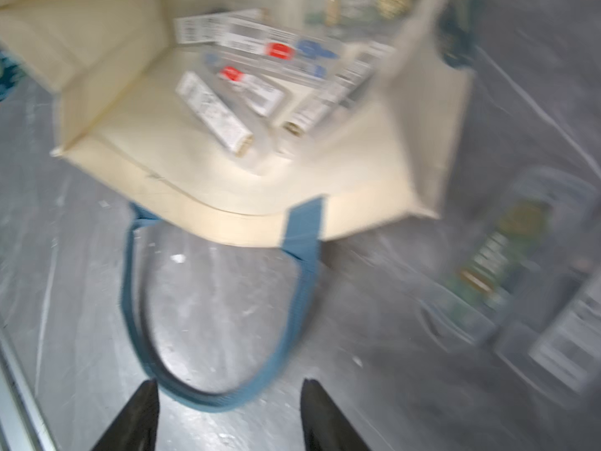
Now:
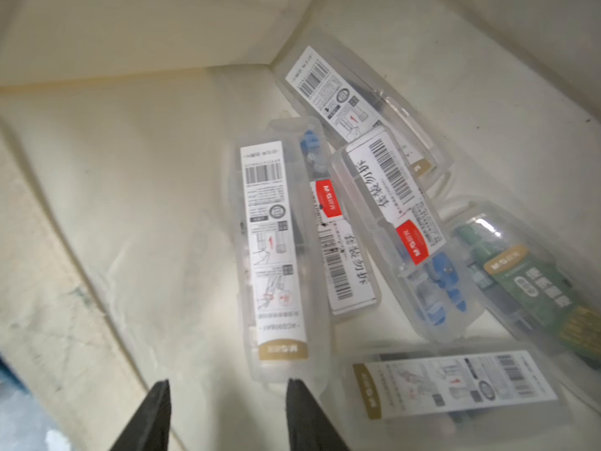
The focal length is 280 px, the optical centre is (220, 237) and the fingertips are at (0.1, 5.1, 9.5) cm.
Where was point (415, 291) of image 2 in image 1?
[298, 70]
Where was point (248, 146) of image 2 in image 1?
[178, 85]
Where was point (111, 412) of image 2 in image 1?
[192, 214]
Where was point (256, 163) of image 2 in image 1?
[185, 88]
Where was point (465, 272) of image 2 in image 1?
[325, 38]
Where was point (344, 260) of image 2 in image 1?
[257, 92]
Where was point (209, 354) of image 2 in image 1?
[222, 179]
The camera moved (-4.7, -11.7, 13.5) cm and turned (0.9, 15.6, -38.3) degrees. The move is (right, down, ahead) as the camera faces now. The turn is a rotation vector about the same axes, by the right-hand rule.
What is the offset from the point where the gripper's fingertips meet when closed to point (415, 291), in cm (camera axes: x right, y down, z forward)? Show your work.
Same point in image 1: (298, 70)
Lens distortion: small, but non-square pixels can throw off triangulation
Depth ~ 16.1 cm
Right of the camera ~ 11.2 cm
Down from the camera ~ 2.9 cm
From the fingertips = (right, down, depth) - fingertips = (11.2, 2.9, 16.1) - (0.1, 5.1, 9.5) = (11.1, -2.2, 6.6) cm
Between the fingers? no
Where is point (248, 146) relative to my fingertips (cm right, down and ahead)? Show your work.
Same point in image 1: (178, 85)
Lens distortion: small, but non-square pixels can throw off triangulation
Depth ~ 15.7 cm
Right of the camera ~ 1.6 cm
Down from the camera ~ -4.8 cm
From the fingertips = (right, down, depth) - fingertips = (1.6, -4.8, 15.7) - (0.1, 5.1, 9.5) = (1.5, -9.9, 6.2) cm
Between the fingers? no
